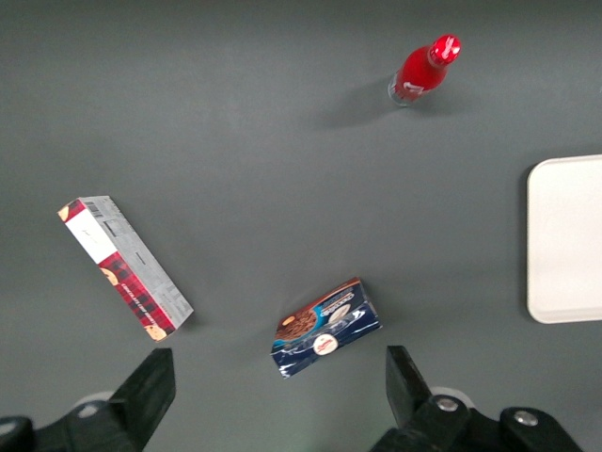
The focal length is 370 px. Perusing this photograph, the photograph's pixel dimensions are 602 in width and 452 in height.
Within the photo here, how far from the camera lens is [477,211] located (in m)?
0.593

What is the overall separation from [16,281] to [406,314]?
0.671 m

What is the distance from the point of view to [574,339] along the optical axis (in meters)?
0.618

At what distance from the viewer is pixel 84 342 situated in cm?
64.1

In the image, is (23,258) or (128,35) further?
(23,258)

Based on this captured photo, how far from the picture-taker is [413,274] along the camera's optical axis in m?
0.609

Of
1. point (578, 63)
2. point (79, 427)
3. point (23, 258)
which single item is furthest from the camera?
point (23, 258)

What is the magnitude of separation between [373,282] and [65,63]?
1.971 feet

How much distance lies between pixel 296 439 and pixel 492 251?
0.477 metres

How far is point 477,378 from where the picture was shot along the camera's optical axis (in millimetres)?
633

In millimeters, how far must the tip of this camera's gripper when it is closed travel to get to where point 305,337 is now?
347

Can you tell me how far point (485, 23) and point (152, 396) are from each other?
650mm

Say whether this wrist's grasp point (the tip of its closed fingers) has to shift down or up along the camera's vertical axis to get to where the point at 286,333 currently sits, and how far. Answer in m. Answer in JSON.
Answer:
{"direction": "down", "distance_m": 0.095}

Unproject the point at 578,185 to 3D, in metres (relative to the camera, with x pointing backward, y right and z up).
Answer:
(-0.582, 0.441, 0.072)

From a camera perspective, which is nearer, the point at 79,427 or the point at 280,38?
the point at 79,427

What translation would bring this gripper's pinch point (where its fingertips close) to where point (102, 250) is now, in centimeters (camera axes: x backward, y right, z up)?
(-35.3, -27.4, 2.5)

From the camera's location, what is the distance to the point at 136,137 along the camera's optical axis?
58.2 centimetres

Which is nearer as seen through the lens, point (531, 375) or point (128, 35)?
point (128, 35)

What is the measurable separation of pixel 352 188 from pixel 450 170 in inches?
6.22

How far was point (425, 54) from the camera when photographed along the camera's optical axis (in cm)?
41.5

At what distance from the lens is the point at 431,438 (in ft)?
0.284

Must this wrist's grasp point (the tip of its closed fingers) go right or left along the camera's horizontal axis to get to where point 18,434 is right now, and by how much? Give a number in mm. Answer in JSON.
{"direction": "left", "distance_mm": 63}

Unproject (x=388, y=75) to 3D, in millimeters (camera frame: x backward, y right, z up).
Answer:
(-561, 132, 239)

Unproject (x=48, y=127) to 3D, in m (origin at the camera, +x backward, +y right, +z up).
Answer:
(-0.579, -0.408, 0.165)

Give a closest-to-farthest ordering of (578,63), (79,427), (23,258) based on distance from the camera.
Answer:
1. (79,427)
2. (578,63)
3. (23,258)

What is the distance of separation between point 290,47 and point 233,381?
0.566 meters

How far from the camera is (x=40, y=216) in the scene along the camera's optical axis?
60.4 centimetres
